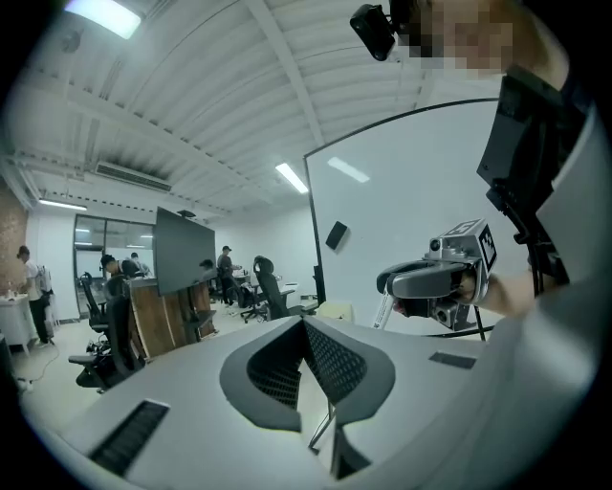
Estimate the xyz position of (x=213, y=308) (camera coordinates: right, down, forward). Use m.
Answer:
(-2.337, 1.794, 3.258)

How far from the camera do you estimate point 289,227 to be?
3.850 meters

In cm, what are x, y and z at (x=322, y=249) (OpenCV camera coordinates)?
(9.1, 3.8, 64.4)

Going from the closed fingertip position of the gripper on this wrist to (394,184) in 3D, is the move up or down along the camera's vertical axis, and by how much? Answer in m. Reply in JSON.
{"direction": "up", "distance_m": 0.268}

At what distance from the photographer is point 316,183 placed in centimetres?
66.2

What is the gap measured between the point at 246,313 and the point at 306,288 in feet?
5.159

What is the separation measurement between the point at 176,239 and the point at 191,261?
343mm

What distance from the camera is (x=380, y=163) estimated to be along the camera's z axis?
498 millimetres

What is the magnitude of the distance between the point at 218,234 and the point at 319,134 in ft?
14.591

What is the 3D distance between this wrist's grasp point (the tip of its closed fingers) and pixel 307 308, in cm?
128.4

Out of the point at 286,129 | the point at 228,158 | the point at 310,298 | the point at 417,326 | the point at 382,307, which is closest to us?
the point at 382,307

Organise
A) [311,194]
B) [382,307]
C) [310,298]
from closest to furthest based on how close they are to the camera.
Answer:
[382,307] < [311,194] < [310,298]

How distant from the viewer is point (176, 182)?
233.2 cm

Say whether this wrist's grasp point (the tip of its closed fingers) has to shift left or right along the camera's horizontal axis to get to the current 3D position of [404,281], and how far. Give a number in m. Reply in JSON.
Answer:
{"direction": "right", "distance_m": 0.103}

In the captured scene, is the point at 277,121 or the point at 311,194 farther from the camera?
the point at 277,121

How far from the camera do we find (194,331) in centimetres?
134.2

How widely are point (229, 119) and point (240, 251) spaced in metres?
3.587

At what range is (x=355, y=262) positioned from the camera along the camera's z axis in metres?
0.561

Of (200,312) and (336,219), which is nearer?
(336,219)

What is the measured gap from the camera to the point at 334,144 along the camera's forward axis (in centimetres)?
61.2

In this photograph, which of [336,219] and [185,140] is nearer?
[336,219]

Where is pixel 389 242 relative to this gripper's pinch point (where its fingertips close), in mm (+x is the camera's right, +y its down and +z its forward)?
(316, -47, 378)

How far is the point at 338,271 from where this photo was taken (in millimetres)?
602

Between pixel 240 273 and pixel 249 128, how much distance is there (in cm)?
372.8

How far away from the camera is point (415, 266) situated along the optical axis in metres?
0.189

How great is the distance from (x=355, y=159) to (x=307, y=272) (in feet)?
10.742

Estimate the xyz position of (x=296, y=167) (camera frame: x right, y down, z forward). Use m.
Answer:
(-0.111, -1.504, 2.749)
